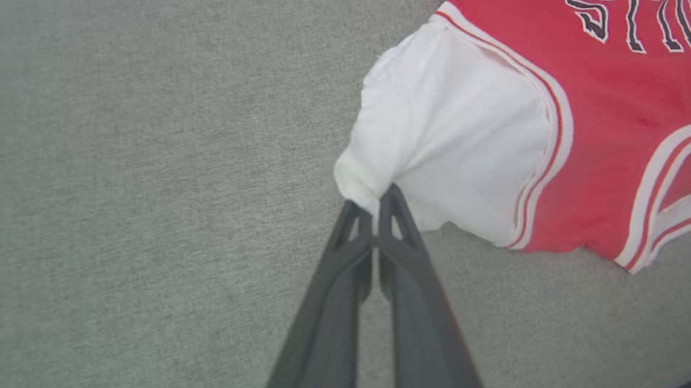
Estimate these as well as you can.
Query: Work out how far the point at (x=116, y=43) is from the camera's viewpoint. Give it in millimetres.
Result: 234 millimetres
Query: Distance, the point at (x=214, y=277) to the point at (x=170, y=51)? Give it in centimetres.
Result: 14.3 centimetres
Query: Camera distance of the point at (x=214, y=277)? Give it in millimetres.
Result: 196 millimetres
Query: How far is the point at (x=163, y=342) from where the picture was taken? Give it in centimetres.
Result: 19.2 centimetres
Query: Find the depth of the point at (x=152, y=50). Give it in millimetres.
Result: 230 millimetres
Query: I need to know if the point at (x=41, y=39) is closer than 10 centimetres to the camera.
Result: No
